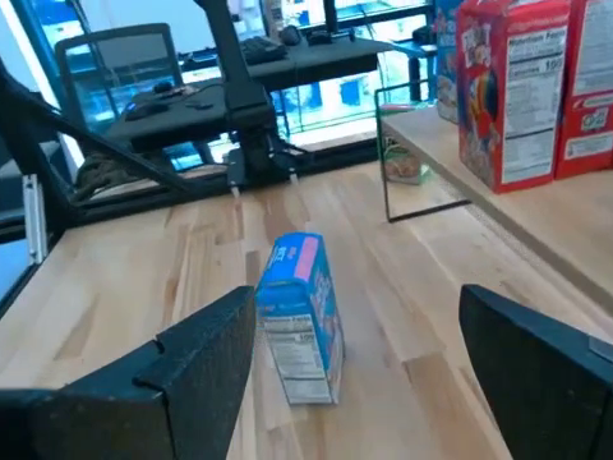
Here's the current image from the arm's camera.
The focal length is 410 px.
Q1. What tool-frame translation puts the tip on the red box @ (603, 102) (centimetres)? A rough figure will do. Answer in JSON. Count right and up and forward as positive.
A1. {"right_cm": 18, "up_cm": 4, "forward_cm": 19}

